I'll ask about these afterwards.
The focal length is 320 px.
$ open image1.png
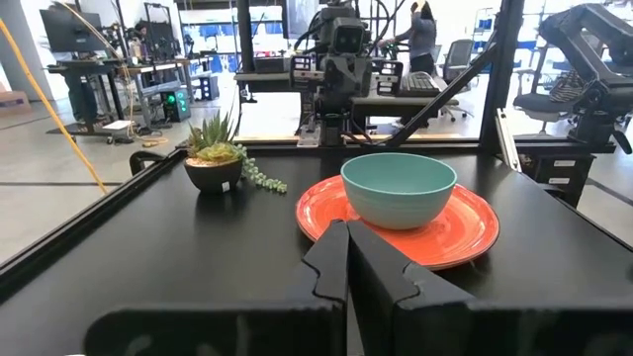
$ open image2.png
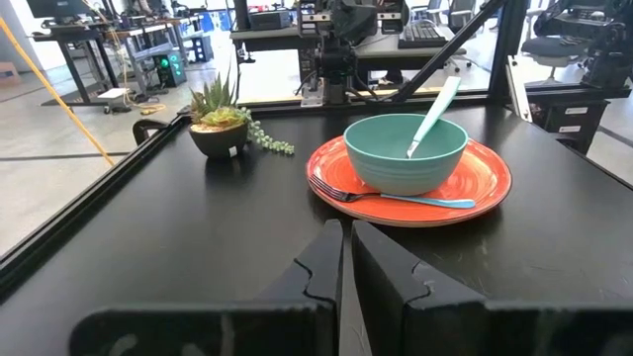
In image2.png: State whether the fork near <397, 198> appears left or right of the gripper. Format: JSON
{"value": "right"}
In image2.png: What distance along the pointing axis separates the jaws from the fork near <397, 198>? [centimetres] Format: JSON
{"value_cm": 27.5}
